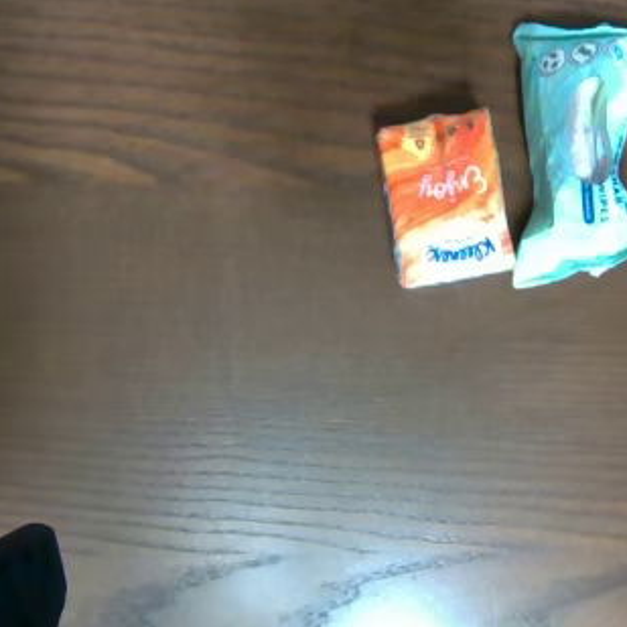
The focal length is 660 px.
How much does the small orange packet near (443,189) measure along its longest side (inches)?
2.9in.

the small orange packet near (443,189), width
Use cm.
4.9cm.

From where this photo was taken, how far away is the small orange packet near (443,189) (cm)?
29.1cm.

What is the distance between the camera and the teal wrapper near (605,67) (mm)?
284mm.

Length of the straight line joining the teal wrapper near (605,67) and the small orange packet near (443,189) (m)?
0.087m.

